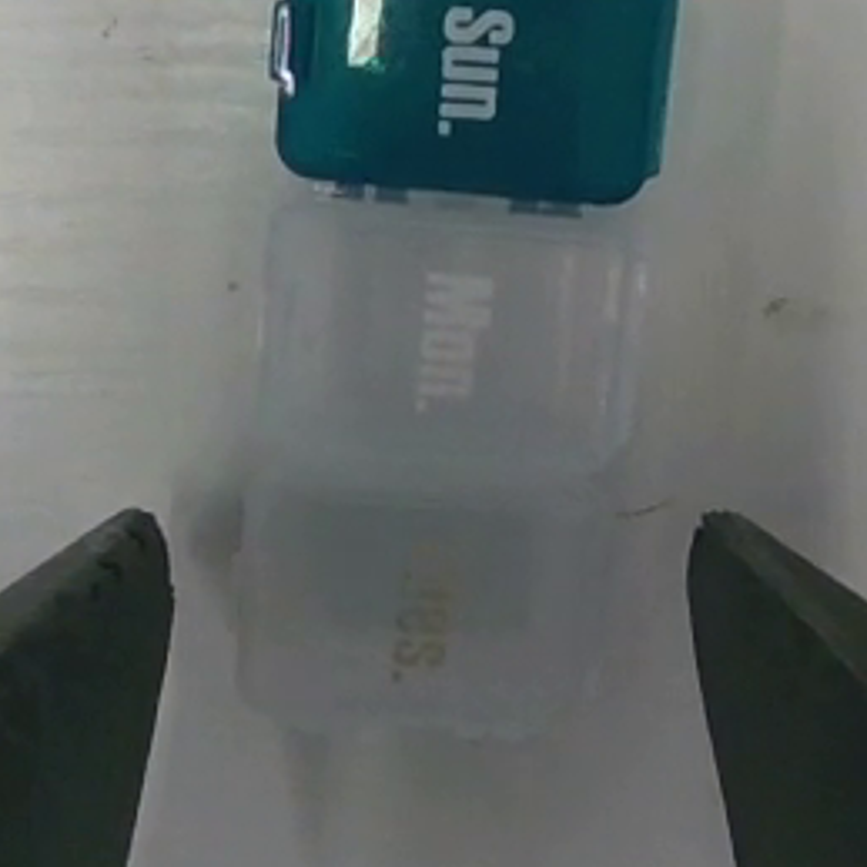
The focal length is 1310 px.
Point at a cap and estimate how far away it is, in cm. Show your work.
Pixel: (463, 51)
Endpoints: (274, 33), (671, 70)
Size in pixels = √((671 − 274)² + (70 − 33)²) = 399 px
Actual size ≈ 4.1 cm
Depth = focal length × actual size ÷ size in pixels = 1310 × 4.1 ÷ 399 = 13.5 cm
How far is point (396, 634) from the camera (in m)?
0.15
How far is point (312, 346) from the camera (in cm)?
14.1
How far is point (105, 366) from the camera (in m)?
0.15
